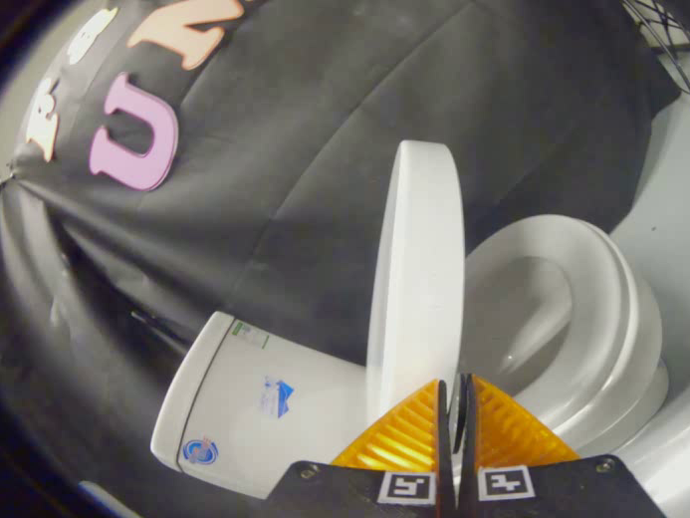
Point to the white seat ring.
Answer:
[607,316]

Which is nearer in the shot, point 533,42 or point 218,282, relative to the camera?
point 533,42

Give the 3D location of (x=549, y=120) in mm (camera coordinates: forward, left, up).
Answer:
(532, -404, 349)

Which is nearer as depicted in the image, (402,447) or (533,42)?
(402,447)

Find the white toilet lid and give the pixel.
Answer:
(418, 268)

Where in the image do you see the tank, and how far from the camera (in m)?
[245,406], 0.410 m

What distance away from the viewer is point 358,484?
6.6 cm

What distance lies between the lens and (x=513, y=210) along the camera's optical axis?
65.5 cm

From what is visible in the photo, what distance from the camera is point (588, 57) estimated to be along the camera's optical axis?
1.421 feet

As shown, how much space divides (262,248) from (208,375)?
43.3 centimetres

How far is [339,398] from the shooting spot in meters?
0.50

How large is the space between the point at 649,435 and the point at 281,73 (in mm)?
1008

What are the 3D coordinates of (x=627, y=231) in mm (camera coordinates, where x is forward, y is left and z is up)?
(535, -631, 77)

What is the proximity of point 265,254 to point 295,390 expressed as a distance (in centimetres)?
42.6

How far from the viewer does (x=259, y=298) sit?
0.88 metres

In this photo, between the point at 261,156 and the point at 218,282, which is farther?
the point at 218,282

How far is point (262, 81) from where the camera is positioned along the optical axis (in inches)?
23.29

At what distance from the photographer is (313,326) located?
3.013 feet

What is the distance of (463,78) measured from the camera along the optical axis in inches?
20.78

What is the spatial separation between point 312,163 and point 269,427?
1.862ft

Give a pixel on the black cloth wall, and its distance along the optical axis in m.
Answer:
[365, 87], 0.577 m
